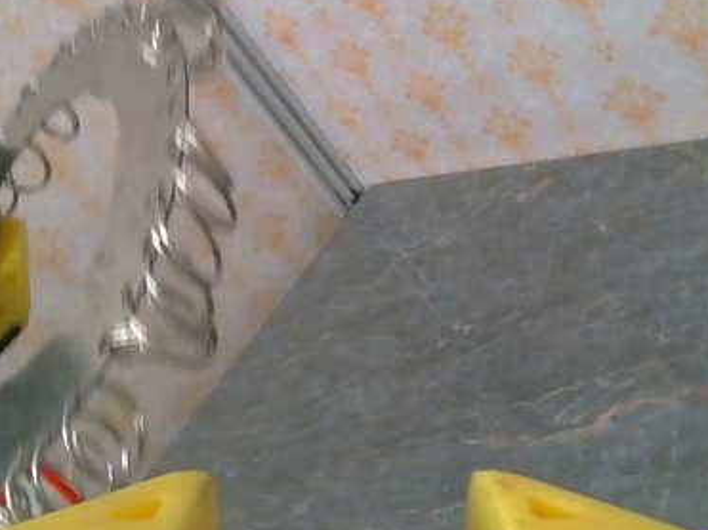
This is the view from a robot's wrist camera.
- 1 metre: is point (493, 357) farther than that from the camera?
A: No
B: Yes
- A
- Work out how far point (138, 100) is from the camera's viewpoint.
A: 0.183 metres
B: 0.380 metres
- A
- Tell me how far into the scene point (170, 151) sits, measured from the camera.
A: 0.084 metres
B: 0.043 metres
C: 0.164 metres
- C
